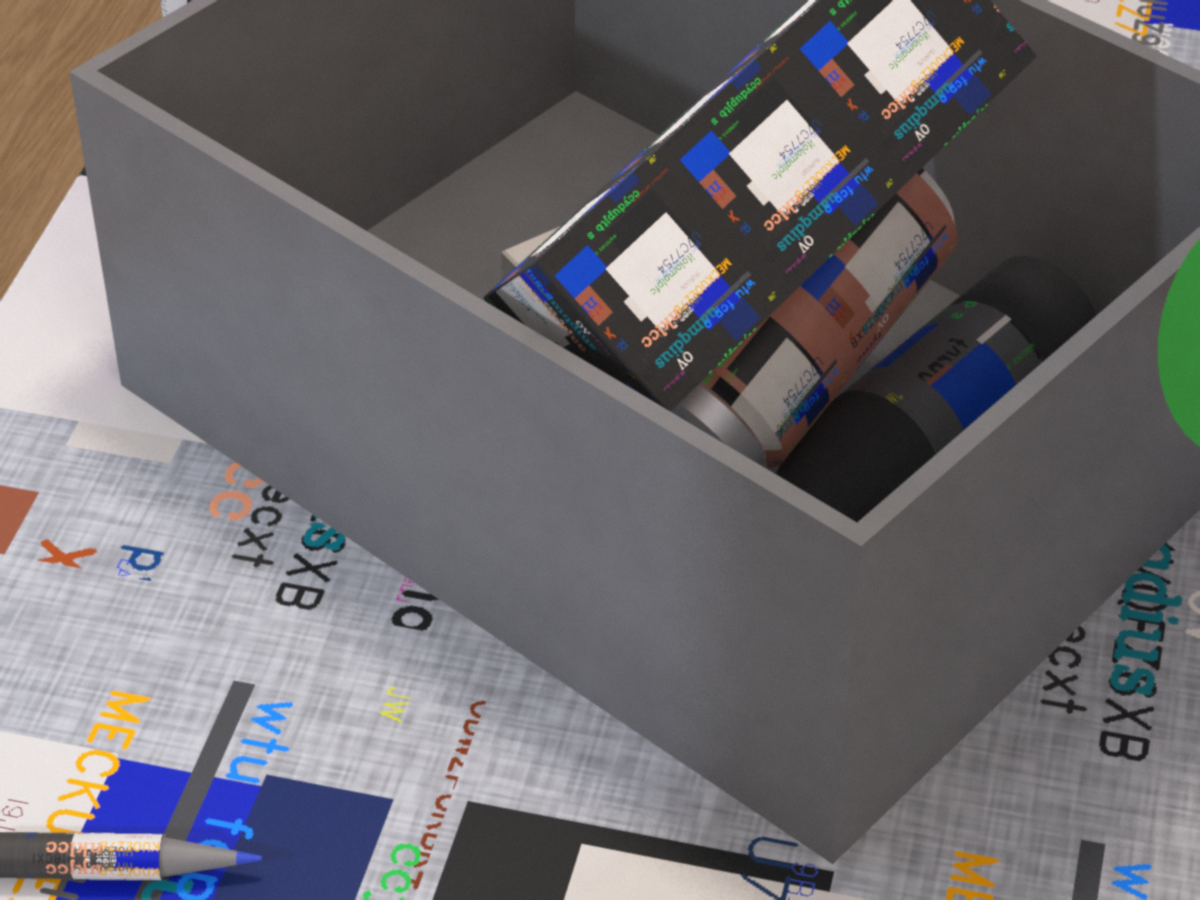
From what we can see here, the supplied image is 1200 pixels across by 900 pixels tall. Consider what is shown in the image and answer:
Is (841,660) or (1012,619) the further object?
(1012,619)

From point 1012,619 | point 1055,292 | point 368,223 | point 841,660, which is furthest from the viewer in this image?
point 368,223

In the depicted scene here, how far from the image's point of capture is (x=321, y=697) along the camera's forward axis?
1.094 meters

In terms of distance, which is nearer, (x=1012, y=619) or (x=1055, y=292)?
(x=1012, y=619)

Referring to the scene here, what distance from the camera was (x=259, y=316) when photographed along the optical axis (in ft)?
3.639

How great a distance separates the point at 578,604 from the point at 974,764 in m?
0.165

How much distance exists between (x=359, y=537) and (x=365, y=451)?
0.181ft

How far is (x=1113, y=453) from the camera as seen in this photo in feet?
3.468

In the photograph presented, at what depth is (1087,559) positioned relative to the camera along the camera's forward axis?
1091mm

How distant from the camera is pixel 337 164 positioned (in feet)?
4.128

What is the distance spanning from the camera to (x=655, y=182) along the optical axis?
999mm

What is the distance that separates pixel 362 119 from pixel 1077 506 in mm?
393

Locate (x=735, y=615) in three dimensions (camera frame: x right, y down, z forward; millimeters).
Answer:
(48, 59, 989)

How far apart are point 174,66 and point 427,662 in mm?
268

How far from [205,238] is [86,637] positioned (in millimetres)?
168

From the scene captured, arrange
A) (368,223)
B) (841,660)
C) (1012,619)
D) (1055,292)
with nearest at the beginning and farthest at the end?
(841,660)
(1012,619)
(1055,292)
(368,223)

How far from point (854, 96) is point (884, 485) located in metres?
0.167

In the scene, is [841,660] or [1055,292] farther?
[1055,292]

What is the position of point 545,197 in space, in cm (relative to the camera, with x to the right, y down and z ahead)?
(-2.6, -12.0, 131.7)

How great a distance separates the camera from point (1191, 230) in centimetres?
114.6

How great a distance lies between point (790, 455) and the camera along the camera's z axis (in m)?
1.122

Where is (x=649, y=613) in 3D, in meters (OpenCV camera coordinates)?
(0.018, 0.061, 1.028)

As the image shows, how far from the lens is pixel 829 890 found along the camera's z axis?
3.362 feet
